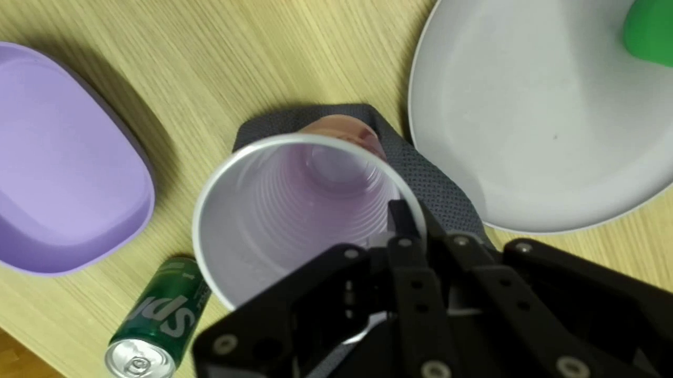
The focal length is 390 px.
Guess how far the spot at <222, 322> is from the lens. 9.3 centimetres
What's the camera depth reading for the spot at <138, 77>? 31.8 centimetres
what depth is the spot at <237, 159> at 14.1 centimetres
